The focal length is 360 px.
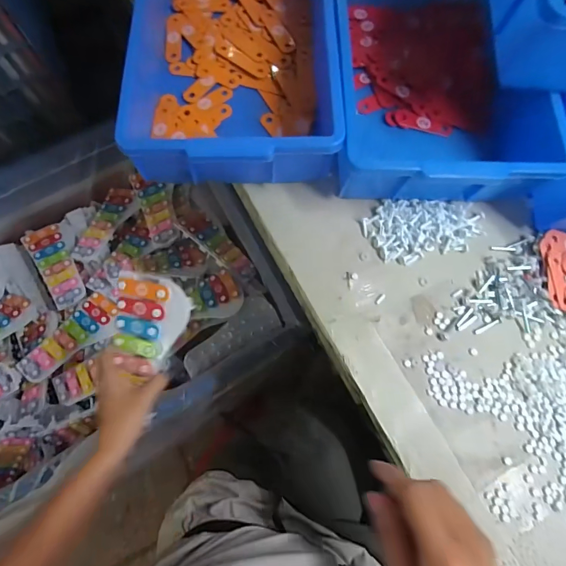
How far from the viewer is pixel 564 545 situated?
399mm

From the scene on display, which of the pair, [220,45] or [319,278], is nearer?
[319,278]

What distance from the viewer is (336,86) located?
39.6 cm

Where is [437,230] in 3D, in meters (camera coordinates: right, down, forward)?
(0.188, -0.067, 0.461)

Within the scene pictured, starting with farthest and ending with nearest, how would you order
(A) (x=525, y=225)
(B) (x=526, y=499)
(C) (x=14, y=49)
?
(C) (x=14, y=49), (A) (x=525, y=225), (B) (x=526, y=499)

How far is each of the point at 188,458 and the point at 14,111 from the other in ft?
3.230

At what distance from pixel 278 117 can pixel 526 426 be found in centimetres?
46.6

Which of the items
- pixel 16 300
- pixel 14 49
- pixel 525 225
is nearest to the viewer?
pixel 525 225

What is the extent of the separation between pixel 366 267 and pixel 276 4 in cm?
42.4

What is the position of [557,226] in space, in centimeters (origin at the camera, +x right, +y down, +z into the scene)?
(33.9, -7.2, 47.9)

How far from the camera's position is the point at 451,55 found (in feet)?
1.719

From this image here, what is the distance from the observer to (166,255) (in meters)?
0.879

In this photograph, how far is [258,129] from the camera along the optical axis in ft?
1.581

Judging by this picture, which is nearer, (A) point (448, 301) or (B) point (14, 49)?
(A) point (448, 301)

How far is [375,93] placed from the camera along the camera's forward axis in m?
0.512

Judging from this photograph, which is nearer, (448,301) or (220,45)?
(448,301)

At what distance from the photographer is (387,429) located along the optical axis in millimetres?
404

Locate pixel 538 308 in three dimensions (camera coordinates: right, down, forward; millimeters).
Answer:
(297, 28, 456)

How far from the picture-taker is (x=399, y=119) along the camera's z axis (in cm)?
50.7

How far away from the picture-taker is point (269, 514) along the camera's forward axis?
0.428 m

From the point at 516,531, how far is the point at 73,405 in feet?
2.518

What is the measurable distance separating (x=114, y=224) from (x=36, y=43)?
42.3cm

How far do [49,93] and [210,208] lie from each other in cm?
47.5
